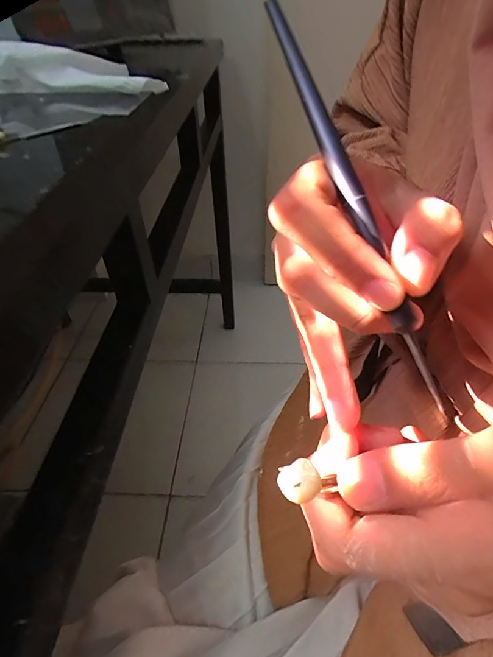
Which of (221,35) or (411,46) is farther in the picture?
(221,35)

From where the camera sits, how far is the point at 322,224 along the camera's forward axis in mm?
109

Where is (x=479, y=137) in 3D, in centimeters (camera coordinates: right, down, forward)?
(9.2, -7.6, 14.1)

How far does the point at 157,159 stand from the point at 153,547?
0.790 meters

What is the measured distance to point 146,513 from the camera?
2.636 feet

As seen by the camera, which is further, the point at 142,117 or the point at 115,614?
the point at 142,117

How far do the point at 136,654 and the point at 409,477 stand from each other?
0.638 ft

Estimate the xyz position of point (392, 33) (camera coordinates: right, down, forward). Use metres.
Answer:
(0.102, -0.205, 0.248)

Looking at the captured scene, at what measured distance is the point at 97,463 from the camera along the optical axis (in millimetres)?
213

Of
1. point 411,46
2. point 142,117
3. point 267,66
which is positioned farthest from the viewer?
point 267,66

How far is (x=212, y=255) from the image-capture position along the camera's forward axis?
4.425 ft

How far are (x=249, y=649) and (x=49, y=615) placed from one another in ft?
0.367

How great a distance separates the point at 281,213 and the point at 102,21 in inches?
18.65

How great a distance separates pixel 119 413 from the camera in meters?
0.240

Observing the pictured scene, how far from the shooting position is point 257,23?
2.707 ft

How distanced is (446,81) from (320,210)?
16.3 centimetres

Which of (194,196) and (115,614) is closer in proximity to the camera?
(115,614)

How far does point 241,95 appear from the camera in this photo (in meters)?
0.825

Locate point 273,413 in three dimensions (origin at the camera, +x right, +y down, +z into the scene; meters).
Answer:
(0.025, 0.078, 0.323)

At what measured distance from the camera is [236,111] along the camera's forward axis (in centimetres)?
81.6

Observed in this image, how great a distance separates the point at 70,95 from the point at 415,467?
0.411 metres

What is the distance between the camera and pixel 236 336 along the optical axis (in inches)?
48.87

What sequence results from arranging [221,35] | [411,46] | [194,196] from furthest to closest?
[221,35] > [194,196] > [411,46]
